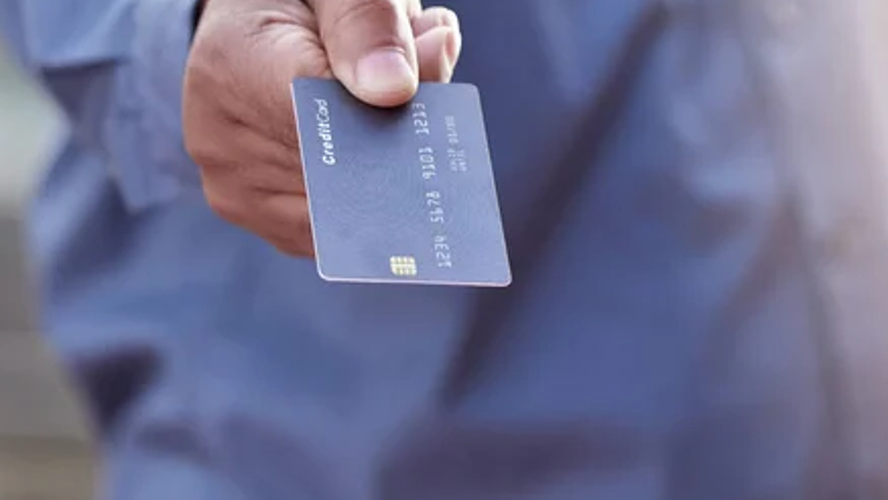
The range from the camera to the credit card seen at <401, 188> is 97.0 centimeters.
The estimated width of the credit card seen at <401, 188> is 9.3 centimeters.
